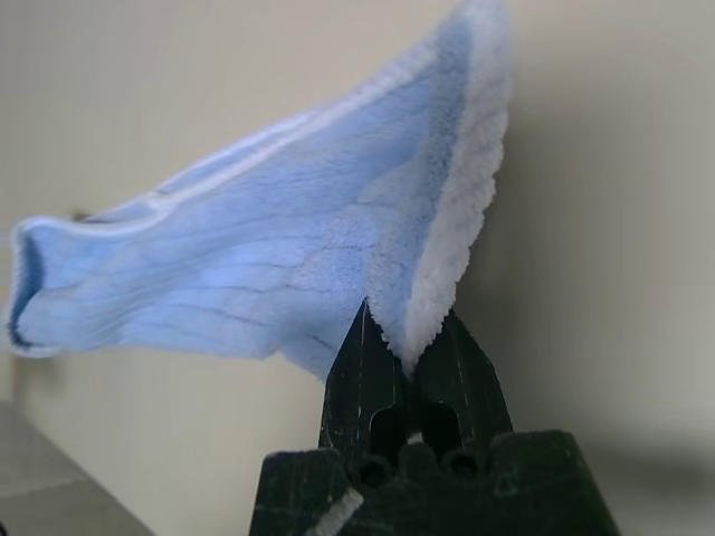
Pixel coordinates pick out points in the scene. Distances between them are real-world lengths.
Judging from the image, how far is point [421, 496] from point [379, 112]?
Answer: 11.2 centimeters
Depth-wise, which is further back, point [421, 496] or point [343, 83]?
Answer: point [343, 83]
Work out how far point [285, 220] is from the camera's viewpoint.
Answer: 16.6 centimeters
Could you estimate how far point [325, 141] is from the camera?
Answer: 15.1 centimeters
Is it point [379, 112] or point [478, 146] that's farther from the camera?
Answer: point [379, 112]
What's the length of the vector from point [478, 146] to point [325, 141]?
Answer: 5.9 centimeters
Determine whether point [451, 242] is positioned at a distance of less than 7 centimeters from the camera. True or false?
Answer: false
Point [451, 242] and point [285, 220]: distance?
Answer: 7.7 centimeters
